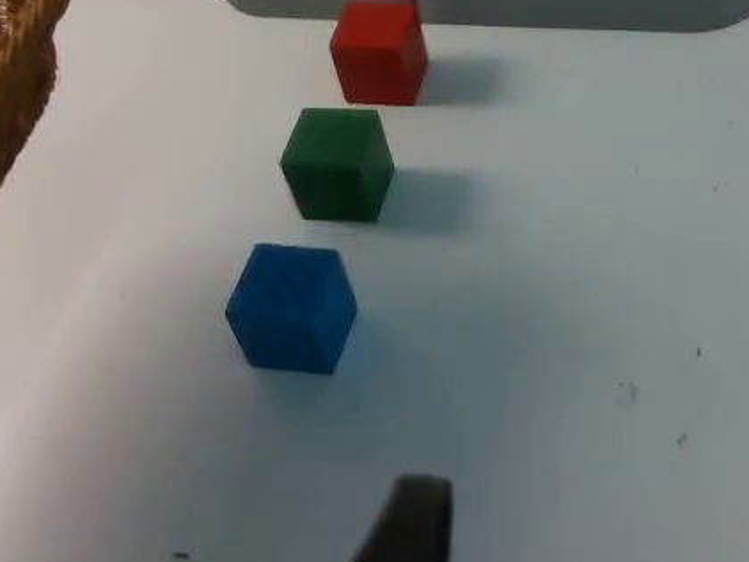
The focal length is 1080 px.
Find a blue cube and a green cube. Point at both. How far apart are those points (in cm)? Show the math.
Blue cube: at (290, 312), depth ≈ 55.5 cm
Green cube: at (338, 167), depth ≈ 62.6 cm
Offset across the image ≈ 8.3 cm
Depth offset = 62.6 − 55.5 = 7.1 cm
Straight-line distance = √(offset across the image² + depth offset²) = √(8.3² + 7.1²) = 10.9 cm
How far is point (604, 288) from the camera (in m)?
0.600
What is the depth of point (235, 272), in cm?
64.7
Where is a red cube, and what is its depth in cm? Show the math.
Pixel: (377, 46)
Opposite edges: (332, 54), (426, 54)
Apparent size = 426 − 332 = 94 px
True size ≈ 6.6 cm
Depth = focal length × true size ÷ apparent size = 1080 × 6.6 ÷ 94 = 75.8 cm
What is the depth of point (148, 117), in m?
0.755
